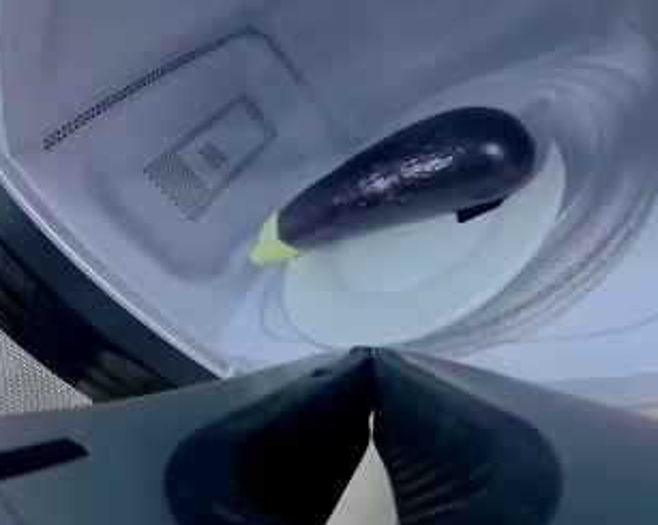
Which object, the point at x=352, y=133 or the point at x=163, y=378, has more distance to the camera? The point at x=352, y=133
At which pixel can you see the eggplant, and how far away, in metres? x=406, y=176, 0.11 m
